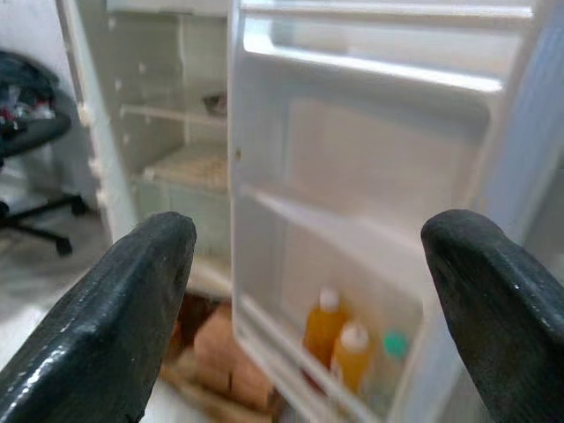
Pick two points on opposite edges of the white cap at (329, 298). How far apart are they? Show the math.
Physical span: about 3.4 cm
Edge pixels: (329, 287), (329, 311)
Span in the image = 311 - 287 = 24 px
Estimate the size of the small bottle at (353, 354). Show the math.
Physical span: about 8.7 cm
Edge pixels: (346, 385), (361, 324)
Span in the image = sqrt((361 - 346)^2 + (385 - 324)^2) = 63 px
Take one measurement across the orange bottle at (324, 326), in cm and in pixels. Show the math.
Physical span: about 4.9 cm
Edge pixels: (308, 320), (339, 332)
Span in the image = sqrt((339 - 308)^2 + (332 - 320)^2) = 33 px
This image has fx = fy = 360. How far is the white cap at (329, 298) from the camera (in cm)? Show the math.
Distance from the camera = focal length * physical span / span in the image = 360 * 3.4 / 24 = 51.0 cm
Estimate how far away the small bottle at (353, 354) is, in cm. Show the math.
Distance from the camera = focal length * physical span / span in the image = 360 * 8.7 / 63 = 49.7 cm
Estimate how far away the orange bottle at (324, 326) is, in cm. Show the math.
Distance from the camera = focal length * physical span / span in the image = 360 * 4.9 / 33 = 53.5 cm
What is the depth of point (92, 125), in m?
0.759
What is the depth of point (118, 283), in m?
0.064
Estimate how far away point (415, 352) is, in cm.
38.1
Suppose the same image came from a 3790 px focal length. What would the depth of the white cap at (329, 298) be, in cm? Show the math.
Distance from the camera = focal length * physical span / span in the image = 3790 * 3.4 / 24 = 536.9 cm
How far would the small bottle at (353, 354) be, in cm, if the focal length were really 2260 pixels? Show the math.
Distance from the camera = focal length * physical span / span in the image = 2260 * 8.7 / 63 = 312.1 cm
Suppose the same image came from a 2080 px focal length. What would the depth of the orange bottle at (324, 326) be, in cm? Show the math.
Distance from the camera = focal length * physical span / span in the image = 2080 * 4.9 / 33 = 308.8 cm
